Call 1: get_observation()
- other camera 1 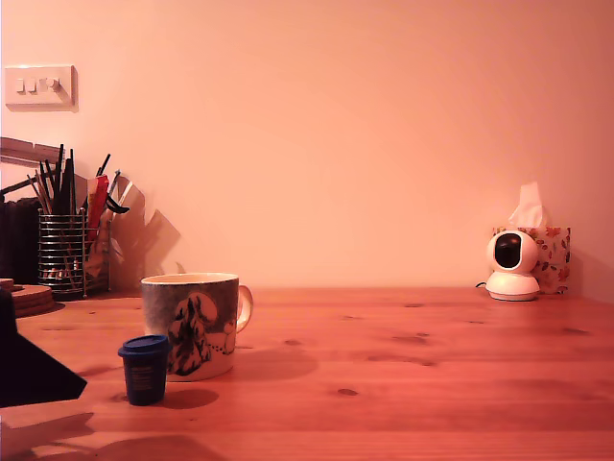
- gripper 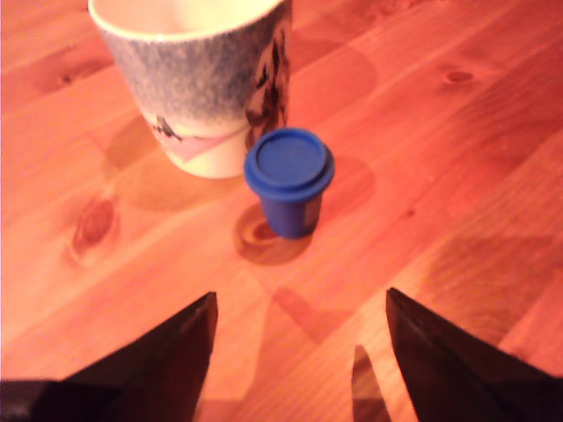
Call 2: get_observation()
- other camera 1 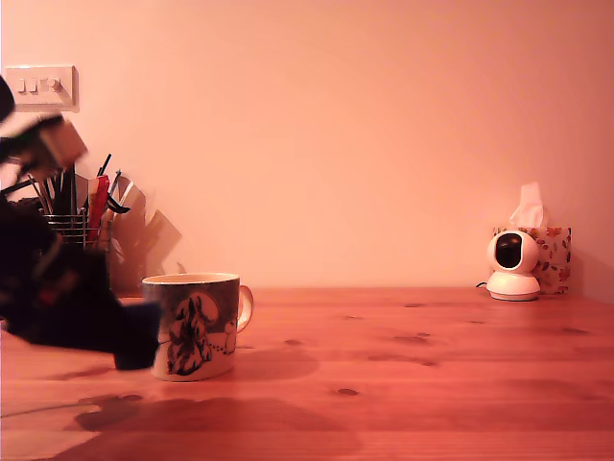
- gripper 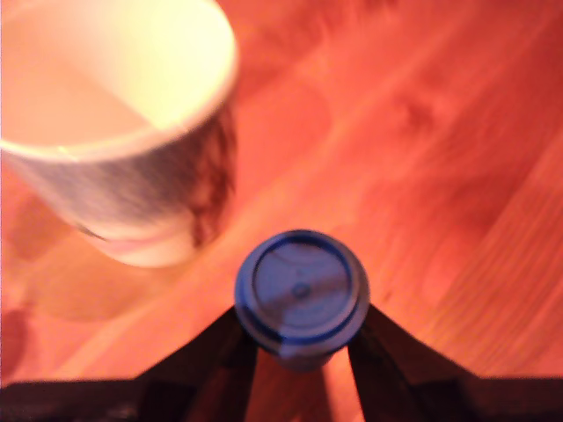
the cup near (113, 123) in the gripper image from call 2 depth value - 17.8cm
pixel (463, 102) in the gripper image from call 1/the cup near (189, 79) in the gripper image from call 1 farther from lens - pixel (463, 102) in the gripper image from call 1
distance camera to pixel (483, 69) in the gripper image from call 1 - 25.1cm
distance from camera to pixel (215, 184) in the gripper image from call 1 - 20.8cm
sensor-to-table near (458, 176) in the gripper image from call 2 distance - 20.5cm
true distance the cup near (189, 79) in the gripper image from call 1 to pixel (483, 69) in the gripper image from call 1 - 19.2cm
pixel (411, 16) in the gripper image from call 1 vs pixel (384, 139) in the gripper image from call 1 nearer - pixel (384, 139) in the gripper image from call 1
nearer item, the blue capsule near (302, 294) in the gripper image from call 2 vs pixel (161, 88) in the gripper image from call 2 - the blue capsule near (302, 294) in the gripper image from call 2
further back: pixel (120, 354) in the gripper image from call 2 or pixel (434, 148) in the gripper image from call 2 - pixel (434, 148) in the gripper image from call 2
